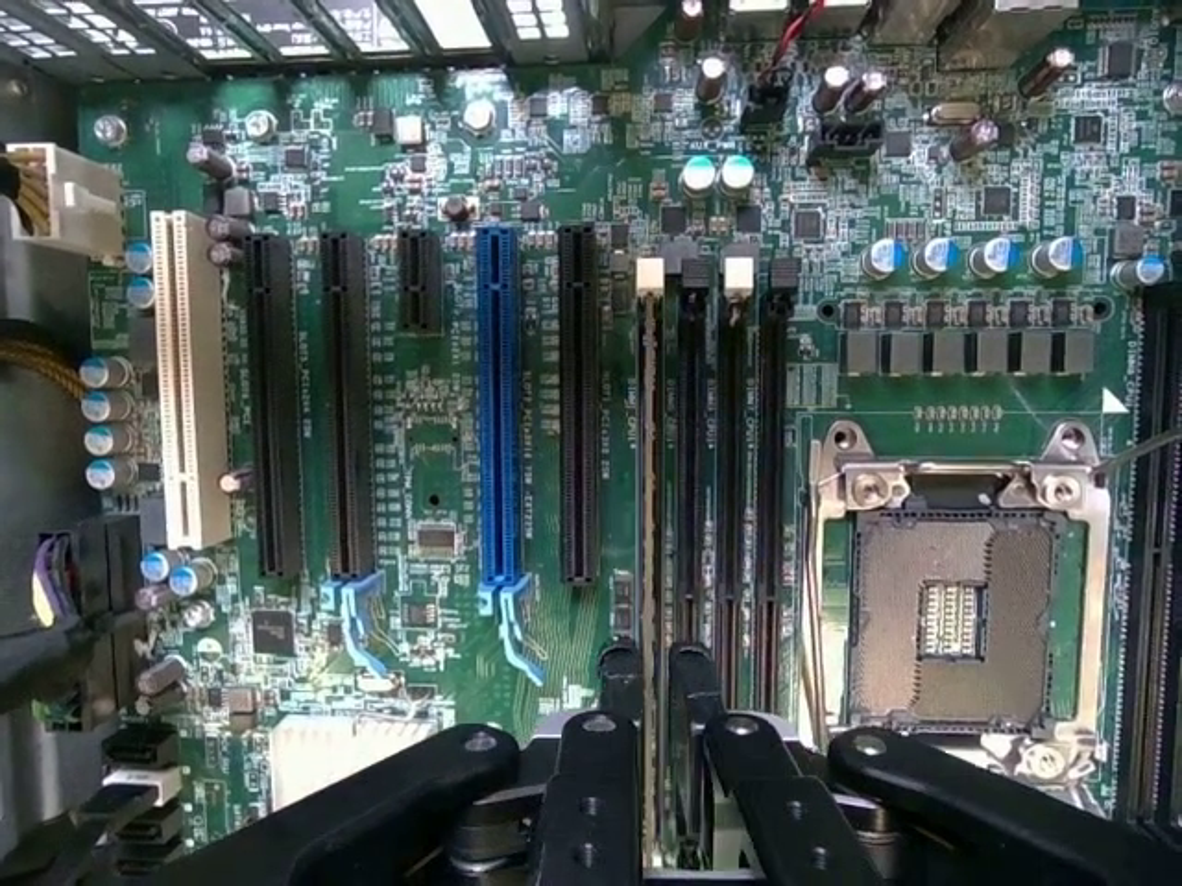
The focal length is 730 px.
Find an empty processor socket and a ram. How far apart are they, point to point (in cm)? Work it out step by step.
Empty processor socket: at (950, 619), depth ≈ 18.7 cm
Ram: at (651, 460), depth ≈ 18.7 cm
Gap in the image plane ≈ 8.8 cm
Depth gap = 18.7 - 18.7 = 0.0 cm
Straight-line distance = √(gap in the image plane² + depth gap²) = √(8.8² + 0.0²) = 8.8 cm
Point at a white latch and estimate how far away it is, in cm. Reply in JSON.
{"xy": [651, 279], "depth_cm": 16.9}
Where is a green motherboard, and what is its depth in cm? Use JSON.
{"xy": [436, 445], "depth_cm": 19.5}
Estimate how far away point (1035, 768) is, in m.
0.185
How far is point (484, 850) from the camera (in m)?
0.095
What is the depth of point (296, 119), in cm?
19.0
